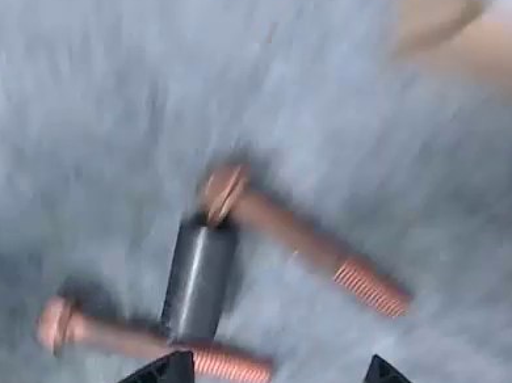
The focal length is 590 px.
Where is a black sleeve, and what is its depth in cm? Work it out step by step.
Pixel: (200, 278)
Endpoints: (187, 339), (213, 224)
Size in pixels = √((213 − 187)² + (339 − 224)²) = 118 px
Physical size ≈ 3.6 cm
Distance = focal length × physical size ÷ size in pixels = 590 × 3.6 ÷ 118 = 18.0 cm
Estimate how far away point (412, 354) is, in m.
0.195
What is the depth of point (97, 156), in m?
0.177
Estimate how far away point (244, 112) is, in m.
0.173
